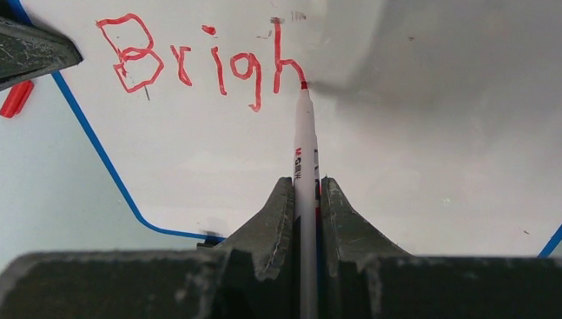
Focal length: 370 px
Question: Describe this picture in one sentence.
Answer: A black gripper holds a white marker that is writing red letters, so far reading "Brigh", on a white board with a blue border.

Question: I want to know how far the whiteboard at (x=462, y=105) is from the camera.
Answer: 6.4 in

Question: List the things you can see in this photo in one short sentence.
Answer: There is a white board with a blue border, red handwriting, a marker, black gripper jaws, a dark object at the upper left and a small red object at the left edge.

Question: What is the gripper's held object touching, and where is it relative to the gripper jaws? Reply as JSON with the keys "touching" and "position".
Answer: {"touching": "the white writing surface", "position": "between the gripper jaws"}

Question: I'd like the distance from the camera to the point at (x=46, y=291).
Answer: 1.4 in

